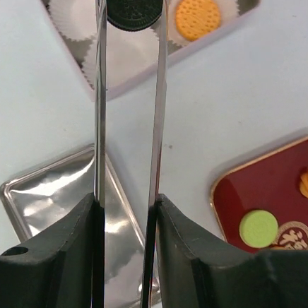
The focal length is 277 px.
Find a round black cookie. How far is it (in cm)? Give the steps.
Position in the image: (136, 10)
Edge pixels: (107, 13), (161, 13)
Span in pixels = 161 − 107 = 54 px
Real span ≈ 3.7 cm
Distance from the camera = focal length × real span ÷ span in pixels = 277 × 3.7 ÷ 54 = 19.0 cm
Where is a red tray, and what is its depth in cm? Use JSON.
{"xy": [238, 201], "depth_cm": 32.0}
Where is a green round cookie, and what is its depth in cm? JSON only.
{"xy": [258, 227], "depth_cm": 31.6}
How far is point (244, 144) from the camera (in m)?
0.320
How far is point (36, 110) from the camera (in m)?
0.291
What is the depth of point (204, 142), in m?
0.314
